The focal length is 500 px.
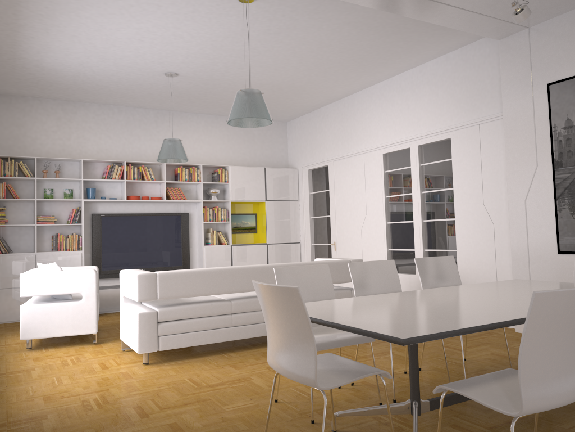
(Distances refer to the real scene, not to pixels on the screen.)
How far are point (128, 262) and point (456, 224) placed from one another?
5.32m

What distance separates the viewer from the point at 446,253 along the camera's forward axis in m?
6.69

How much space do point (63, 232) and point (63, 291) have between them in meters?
2.85

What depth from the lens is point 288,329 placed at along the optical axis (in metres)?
2.39

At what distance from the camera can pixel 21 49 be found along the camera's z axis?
19.8 ft

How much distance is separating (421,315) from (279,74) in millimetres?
5372

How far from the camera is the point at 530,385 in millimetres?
1866

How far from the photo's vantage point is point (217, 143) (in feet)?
31.4

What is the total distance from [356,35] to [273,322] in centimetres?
438

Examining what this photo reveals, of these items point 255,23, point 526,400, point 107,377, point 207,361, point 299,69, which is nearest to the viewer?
point 526,400

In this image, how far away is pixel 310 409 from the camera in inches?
130

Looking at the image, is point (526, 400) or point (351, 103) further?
point (351, 103)

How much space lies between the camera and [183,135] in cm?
924

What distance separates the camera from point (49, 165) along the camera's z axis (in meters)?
8.00

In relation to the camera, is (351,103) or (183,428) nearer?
(183,428)

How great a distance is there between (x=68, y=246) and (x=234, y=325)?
4.09 m

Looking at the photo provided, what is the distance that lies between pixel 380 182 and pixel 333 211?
1.34 metres

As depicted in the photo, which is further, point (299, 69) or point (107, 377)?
point (299, 69)

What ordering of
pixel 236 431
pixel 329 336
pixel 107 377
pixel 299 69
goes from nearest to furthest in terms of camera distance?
pixel 236 431, pixel 329 336, pixel 107 377, pixel 299 69

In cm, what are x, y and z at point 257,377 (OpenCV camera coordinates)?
(-25, 141, 410)

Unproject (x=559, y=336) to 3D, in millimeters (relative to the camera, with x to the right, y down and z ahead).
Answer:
(1043, 502, 1909)

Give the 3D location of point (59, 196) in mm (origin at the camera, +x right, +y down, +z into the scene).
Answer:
(-3689, -145, 8046)

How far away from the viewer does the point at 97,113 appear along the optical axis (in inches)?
335
